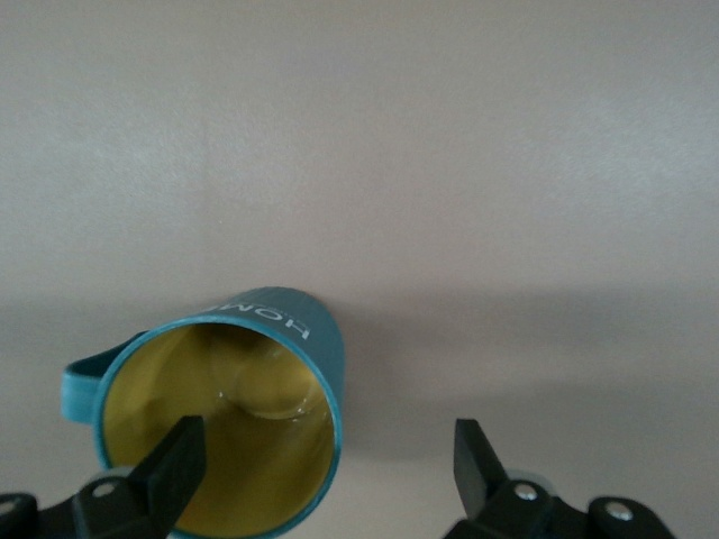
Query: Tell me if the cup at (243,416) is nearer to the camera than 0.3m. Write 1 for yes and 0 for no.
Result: 1
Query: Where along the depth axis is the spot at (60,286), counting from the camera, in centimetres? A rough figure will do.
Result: 24cm
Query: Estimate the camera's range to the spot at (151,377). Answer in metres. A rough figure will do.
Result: 0.17m
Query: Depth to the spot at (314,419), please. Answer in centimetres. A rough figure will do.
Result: 23cm
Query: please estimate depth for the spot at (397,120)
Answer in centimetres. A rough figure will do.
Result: 23cm
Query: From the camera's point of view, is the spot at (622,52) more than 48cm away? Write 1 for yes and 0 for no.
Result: 0
